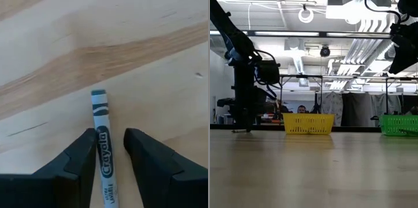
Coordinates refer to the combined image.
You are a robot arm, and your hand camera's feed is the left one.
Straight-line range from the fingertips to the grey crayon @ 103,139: 2 cm.
